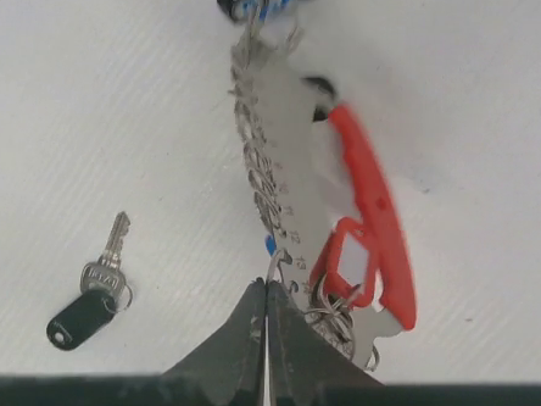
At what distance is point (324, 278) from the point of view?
0.519 feet

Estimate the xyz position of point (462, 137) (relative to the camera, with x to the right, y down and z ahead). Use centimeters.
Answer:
(10.0, -3.4, 24.9)

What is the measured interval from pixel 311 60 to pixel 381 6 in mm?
43

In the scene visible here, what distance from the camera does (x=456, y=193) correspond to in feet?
0.83

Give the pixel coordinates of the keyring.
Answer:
[255, 157]

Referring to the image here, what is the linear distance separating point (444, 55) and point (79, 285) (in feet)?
0.76

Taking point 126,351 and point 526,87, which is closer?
point 526,87

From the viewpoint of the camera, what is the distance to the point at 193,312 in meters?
0.27

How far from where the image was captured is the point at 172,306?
0.875ft

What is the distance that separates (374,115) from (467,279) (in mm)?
104

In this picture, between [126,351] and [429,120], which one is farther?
[126,351]

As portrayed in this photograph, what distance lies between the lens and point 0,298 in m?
0.27

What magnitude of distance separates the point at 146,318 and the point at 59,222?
7.3 centimetres

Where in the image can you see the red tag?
(373, 218)

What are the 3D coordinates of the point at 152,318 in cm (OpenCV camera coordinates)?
(-6.7, 6.6, 26.8)

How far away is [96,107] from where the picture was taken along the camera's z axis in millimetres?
255

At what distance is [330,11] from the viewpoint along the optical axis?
0.802 ft

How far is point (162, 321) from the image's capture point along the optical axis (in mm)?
268
